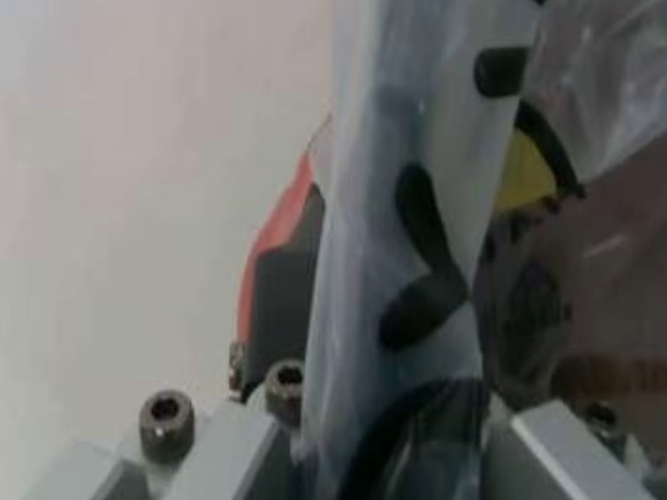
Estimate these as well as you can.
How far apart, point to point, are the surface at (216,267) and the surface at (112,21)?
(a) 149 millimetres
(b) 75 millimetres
a
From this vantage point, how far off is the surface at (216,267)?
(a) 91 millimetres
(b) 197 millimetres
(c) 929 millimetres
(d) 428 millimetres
d
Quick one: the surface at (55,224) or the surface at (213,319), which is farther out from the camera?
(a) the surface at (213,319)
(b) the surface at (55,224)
a
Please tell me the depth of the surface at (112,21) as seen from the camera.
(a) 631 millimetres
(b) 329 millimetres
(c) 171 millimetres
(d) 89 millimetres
b
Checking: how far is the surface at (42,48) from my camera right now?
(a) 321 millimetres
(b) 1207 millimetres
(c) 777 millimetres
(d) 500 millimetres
a
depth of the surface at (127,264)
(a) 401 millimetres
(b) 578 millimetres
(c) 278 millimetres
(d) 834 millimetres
a
